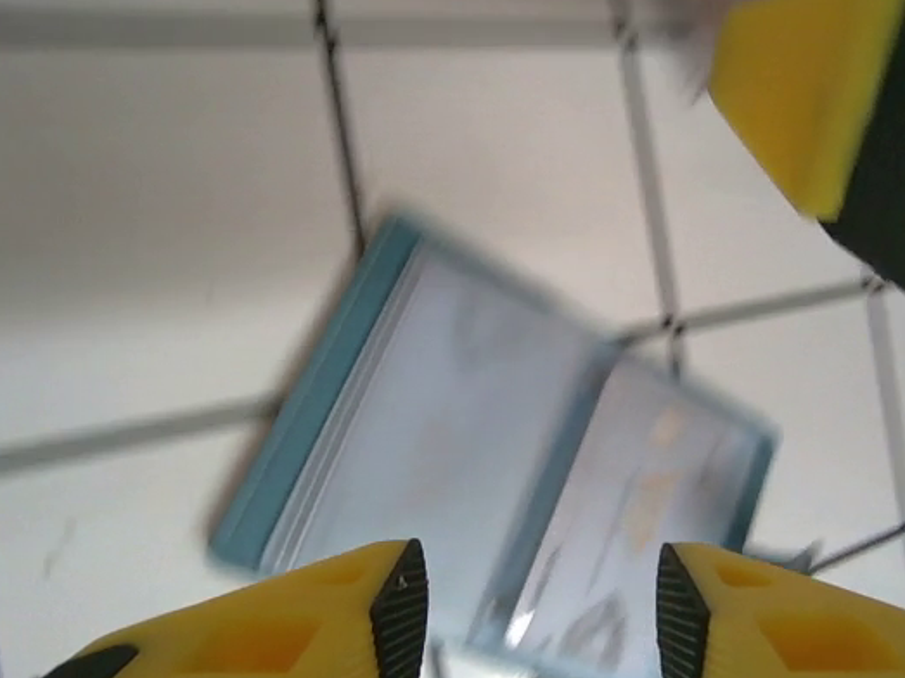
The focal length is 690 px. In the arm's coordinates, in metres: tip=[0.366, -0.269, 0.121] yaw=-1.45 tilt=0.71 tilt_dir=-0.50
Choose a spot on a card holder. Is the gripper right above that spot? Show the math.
Card holder: at (500, 459)
Going straight down, the gripper lands at: (367, 481)
Error right in the image ≈ 0.040 m
Error up in the image ≈ 0.004 m
Image right, in the arm's axes = (cos(yaw), sin(yaw)) = (cos(-1.45), sin(-1.45)) = (0.121, -0.993)
Image up, in the arm's axes = (-sin(yaw), cos(yaw)) = (0.993, 0.121)
Move = error right × image right + error up × image up = 0.040 × (0.121, -0.993) + 0.004 × (0.993, 0.121) = (0.009, -0.039) m
Target = tip + move = (0.366, -0.269) + (0.009, -0.039) = (0.375, -0.308) m
Distance to move = √(0.009² + (-0.039)²) = 0.040 m
Lined up (within 0.02 m)? 0.040 ≥ 0.02, so no
